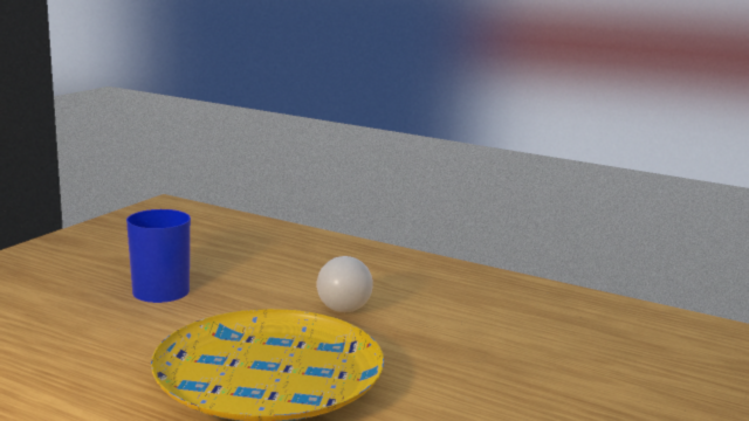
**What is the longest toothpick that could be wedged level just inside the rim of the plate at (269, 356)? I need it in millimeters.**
229

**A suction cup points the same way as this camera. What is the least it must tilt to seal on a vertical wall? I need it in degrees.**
18

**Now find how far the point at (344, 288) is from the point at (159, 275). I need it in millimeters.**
223

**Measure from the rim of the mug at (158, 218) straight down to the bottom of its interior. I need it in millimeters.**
89

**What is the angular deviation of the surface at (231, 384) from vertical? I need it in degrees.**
90

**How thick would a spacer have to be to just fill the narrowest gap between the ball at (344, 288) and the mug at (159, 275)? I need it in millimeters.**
161

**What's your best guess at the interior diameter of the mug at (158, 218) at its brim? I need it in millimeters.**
72

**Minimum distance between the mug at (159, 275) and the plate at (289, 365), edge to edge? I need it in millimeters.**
111

